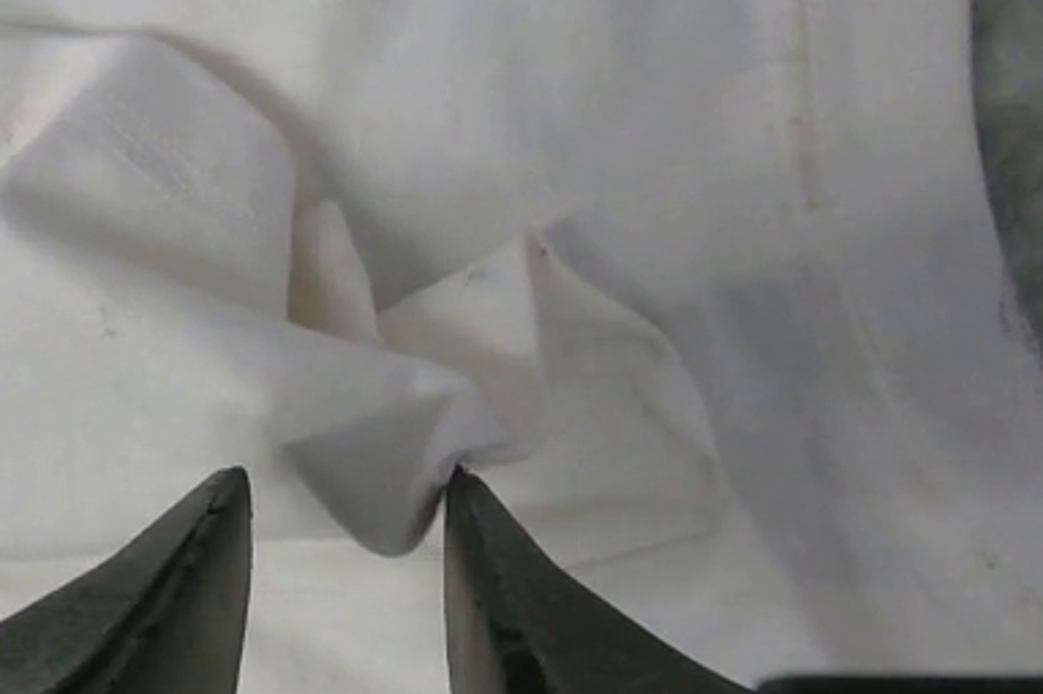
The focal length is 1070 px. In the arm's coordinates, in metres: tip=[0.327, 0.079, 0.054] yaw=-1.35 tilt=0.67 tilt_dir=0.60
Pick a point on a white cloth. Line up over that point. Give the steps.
White cloth: pixel (28, 126)
Going straight down, the gripper lands at: (370, 470)
Gap right in the image ≈ -0.070 m
Gap up in the image ≈ 0.050 m
Image right, in the arm's axes = (cos(yaw), sin(yaw)) = (cos(-1.35), sin(-1.35)) = (0.219, -0.976)
Image up, in the arm's axes = (-sin(yaw), cos(yaw)) = (0.976, 0.219)
Move = gap right * image right + gap up * image up = -0.070 * (0.219, -0.976) + 0.050 * (0.976, 0.219) = (0.033, 0.079) m
Goal = tip + move = (0.327, 0.079) + (0.033, 0.079) = (0.360, 0.158) m
Length of the move = sqrt(0.033^2 + 0.079^2) = 0.086 m
Lined up before the move (within 0.02 m)? 0.086 >= 0.02, so no
